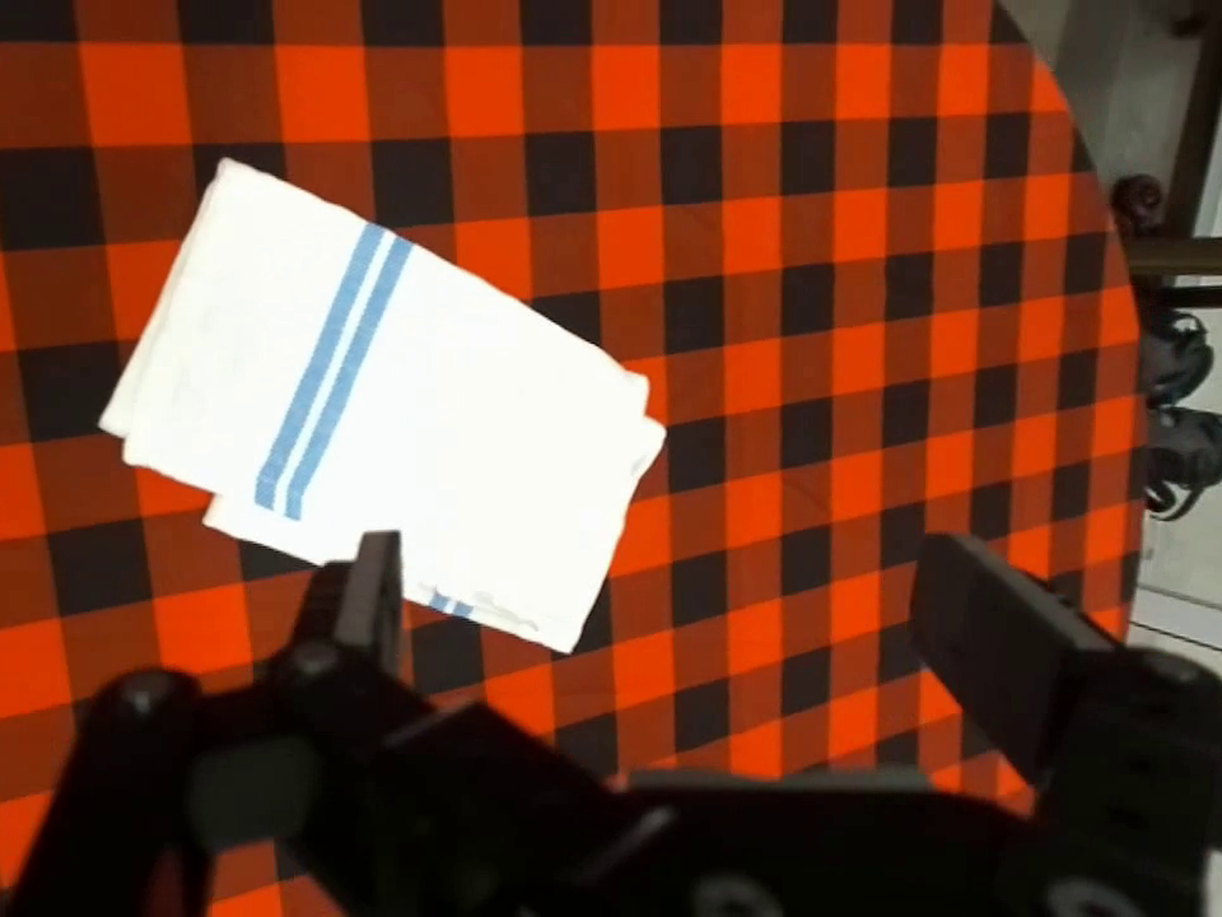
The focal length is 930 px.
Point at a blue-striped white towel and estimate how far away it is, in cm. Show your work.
Position in the image: (452, 406)
Opposite edges: (153, 310), (623, 528)
Size in the image = √((623 − 153)² + (528 − 310)²) = 518 px
Real size ≈ 26.4 cm
Depth = focal length × real size ÷ size in the image = 930 × 26.4 ÷ 518 = 47.4 cm
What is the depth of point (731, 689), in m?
0.567
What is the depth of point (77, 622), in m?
0.413
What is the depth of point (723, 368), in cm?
52.8
